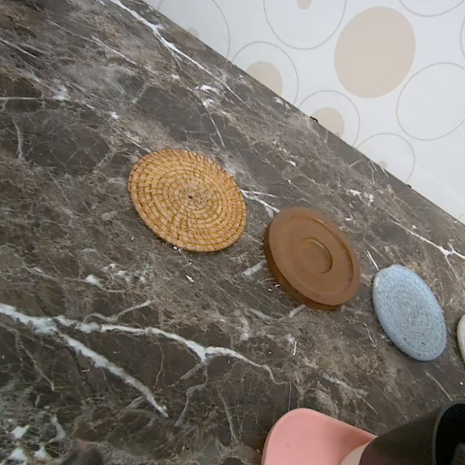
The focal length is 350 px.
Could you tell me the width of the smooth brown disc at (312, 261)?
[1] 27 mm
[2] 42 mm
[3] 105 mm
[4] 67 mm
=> [3] 105 mm
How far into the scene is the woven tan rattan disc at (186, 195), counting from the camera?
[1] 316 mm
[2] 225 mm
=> [1] 316 mm
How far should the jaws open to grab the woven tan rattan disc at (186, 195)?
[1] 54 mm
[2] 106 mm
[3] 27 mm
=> [2] 106 mm
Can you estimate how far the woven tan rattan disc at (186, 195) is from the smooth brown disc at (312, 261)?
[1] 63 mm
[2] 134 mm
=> [2] 134 mm
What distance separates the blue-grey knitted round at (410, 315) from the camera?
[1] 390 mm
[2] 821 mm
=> [1] 390 mm
